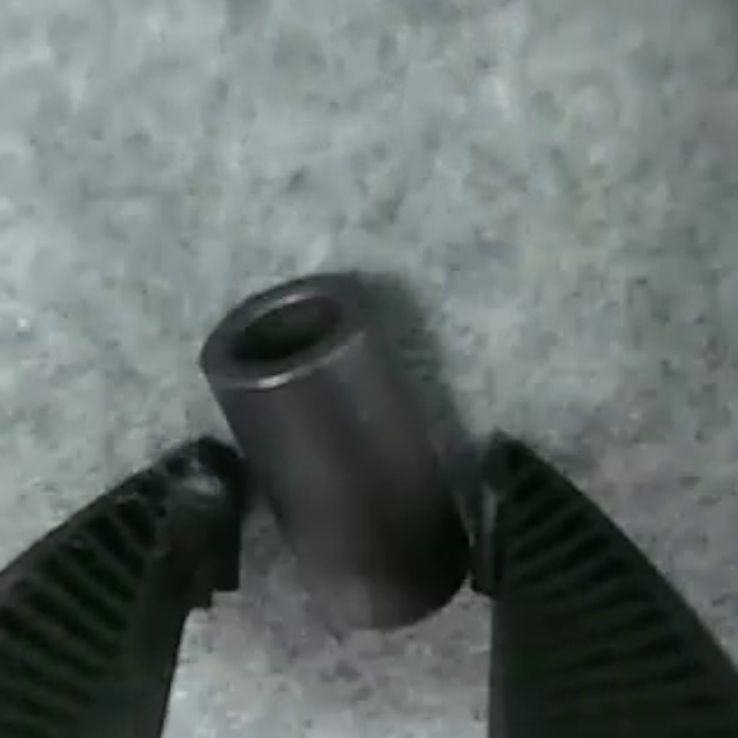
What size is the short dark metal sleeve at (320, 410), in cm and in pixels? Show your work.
True span ≈ 4.0 cm
Edges: (265, 293), (419, 618)
Apparent span = √((419 − 265)² + (618 − 293)²) = 360 px
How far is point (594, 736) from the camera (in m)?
0.085
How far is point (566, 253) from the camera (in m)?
0.108
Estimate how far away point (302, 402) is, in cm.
10.1
